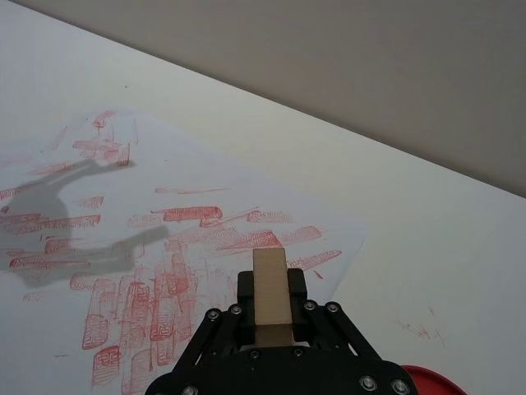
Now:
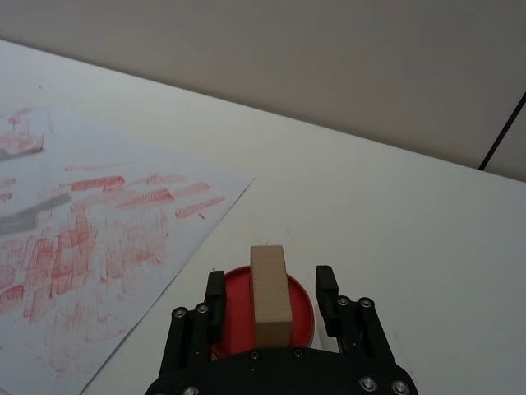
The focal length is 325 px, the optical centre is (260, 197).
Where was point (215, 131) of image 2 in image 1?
[316, 159]
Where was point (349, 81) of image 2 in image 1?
[489, 121]
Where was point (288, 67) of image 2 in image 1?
[411, 96]
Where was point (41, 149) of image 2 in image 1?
[128, 161]
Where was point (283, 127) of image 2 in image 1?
[392, 163]
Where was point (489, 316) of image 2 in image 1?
out of view
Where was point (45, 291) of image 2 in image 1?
[144, 359]
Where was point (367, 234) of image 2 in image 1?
[520, 323]
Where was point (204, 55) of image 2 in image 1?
[307, 70]
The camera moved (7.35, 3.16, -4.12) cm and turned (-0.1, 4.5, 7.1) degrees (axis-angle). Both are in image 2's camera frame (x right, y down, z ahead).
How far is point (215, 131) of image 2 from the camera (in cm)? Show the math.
In image 1: (316, 159)
Lens distortion: small
Without the rotation = (316, 159) rotated by (0.1, -4.5, -7.1) degrees = (285, 154)
Disparity in x = 285 - 215 = 70 px
Pixels from centre = 285 - 260 = 25 px
Depth = (focal length × move right - pixels from centre × move ahead) / disparity = (325 × 7.35 - 25 × (-4.12)) / 70 = (2388.75 - (-103)) / 70 = 2491.75 / 70 = 35.6 cm
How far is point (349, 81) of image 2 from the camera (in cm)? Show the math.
In image 1: (489, 121)
Lens distortion: small
Without the rotation = (489, 121) rotated by (0.1, -4.5, -7.1) degrees = (442, 99)
Disparity in x = 442 - 349 = 93 px
Pixels from centre = 442 - 260 = 182 px
Depth = (focal length × move right - pixels from centre × move ahead) / disparity = (325 × 7.35 - 182 × (-4.12)) / 93 = (2388.75 - (-749.84)) / 93 = 3138.59 / 93 = 33.7 cm
